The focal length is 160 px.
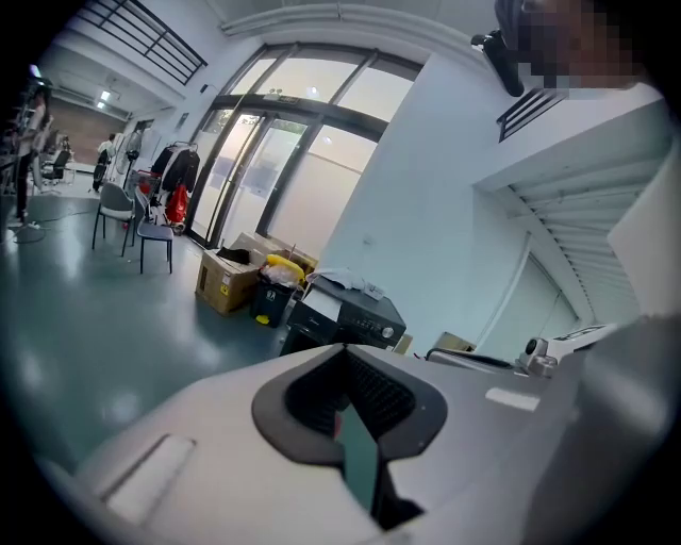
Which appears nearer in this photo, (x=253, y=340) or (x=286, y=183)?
(x=253, y=340)

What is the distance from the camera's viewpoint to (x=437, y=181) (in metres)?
1.398

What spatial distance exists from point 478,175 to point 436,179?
0.573 meters

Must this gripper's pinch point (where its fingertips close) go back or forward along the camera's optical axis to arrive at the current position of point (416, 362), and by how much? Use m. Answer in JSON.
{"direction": "back", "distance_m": 0.025}

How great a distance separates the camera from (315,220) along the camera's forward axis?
74.44 inches

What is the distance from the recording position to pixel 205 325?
1066 mm

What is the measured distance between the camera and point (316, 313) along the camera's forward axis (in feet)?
2.048

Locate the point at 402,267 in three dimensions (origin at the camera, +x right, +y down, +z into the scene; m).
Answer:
(0.603, -0.043, 1.567)

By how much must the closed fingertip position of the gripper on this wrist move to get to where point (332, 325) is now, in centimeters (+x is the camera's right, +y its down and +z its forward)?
(-4.9, 15.9, 51.3)

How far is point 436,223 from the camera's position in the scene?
147.1 centimetres

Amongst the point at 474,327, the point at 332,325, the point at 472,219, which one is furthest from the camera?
the point at 474,327

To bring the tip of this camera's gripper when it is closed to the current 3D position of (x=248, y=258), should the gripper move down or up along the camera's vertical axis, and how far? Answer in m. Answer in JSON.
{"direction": "up", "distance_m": 0.193}

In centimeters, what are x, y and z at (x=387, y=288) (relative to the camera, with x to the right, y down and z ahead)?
(46.1, 17.4, 161.2)

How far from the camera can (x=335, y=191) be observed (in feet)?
5.905

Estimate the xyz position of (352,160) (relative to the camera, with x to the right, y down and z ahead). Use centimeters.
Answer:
(11.9, -135.7, 172.3)

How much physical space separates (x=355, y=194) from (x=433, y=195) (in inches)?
31.43

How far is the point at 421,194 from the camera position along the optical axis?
4.714 feet

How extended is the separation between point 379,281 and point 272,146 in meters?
2.224

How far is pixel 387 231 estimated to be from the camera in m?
1.526

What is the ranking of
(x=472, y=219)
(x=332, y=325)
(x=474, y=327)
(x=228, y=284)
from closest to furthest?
(x=332, y=325) < (x=228, y=284) < (x=472, y=219) < (x=474, y=327)

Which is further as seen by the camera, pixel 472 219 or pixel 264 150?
pixel 264 150

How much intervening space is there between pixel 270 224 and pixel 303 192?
23.26 inches

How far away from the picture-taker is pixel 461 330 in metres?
1.635

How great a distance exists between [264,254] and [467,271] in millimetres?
2171

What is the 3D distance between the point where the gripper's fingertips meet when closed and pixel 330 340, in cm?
56.8

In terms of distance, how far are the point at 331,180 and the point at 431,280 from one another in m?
1.614

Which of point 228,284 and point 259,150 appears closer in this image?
point 228,284
